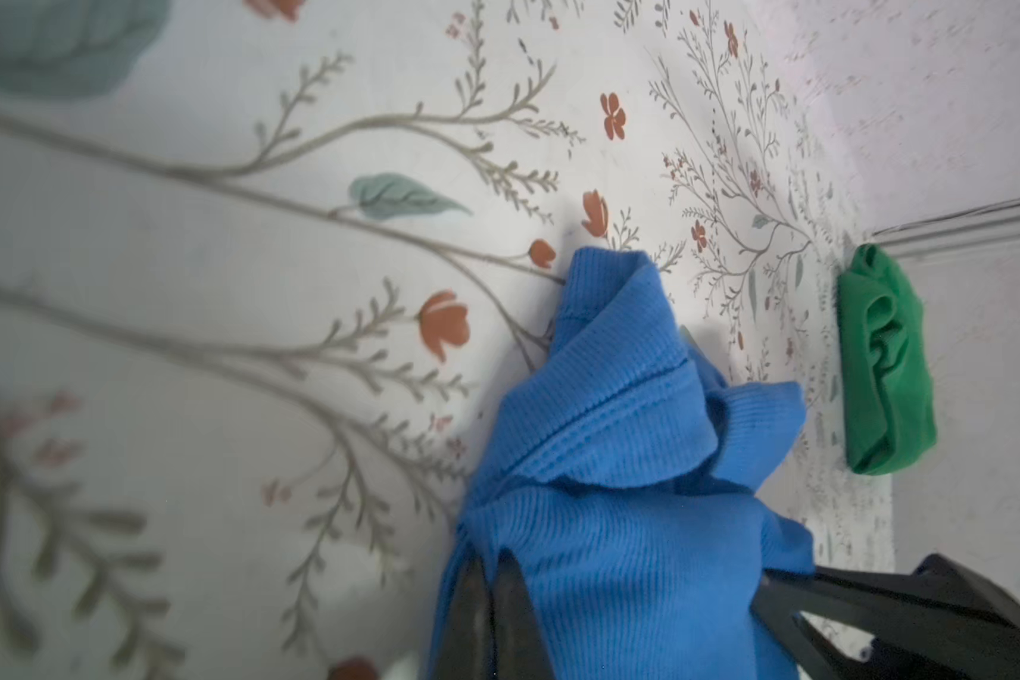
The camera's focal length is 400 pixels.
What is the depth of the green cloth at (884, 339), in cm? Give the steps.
Actual size ≈ 18.5 cm
Endpoints: (880, 248), (892, 471)
Size in the image = sqrt((892 - 880)^2 + (471 - 248)^2) = 223 px
Distance from the camera = focal length * actual size / size in the image = 400 * 18.5 / 223 = 33.2 cm
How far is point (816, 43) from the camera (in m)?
0.32
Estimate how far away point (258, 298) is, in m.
0.07
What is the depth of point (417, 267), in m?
0.09
